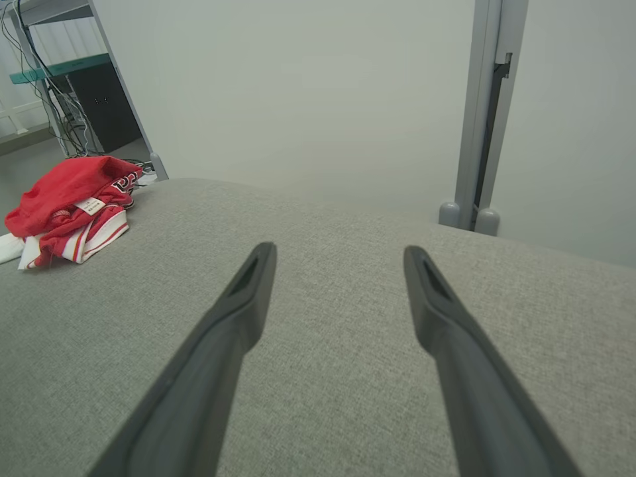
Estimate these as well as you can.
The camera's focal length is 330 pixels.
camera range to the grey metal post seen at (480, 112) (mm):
497
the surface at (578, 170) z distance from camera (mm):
455
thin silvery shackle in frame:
no
